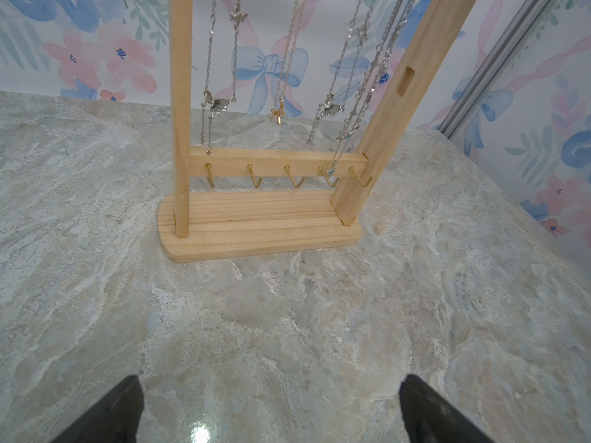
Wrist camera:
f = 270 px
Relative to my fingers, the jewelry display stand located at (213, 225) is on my left.
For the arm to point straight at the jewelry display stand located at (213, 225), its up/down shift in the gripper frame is 4 centimetres down.
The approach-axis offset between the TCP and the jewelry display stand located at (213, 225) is 21 centimetres.
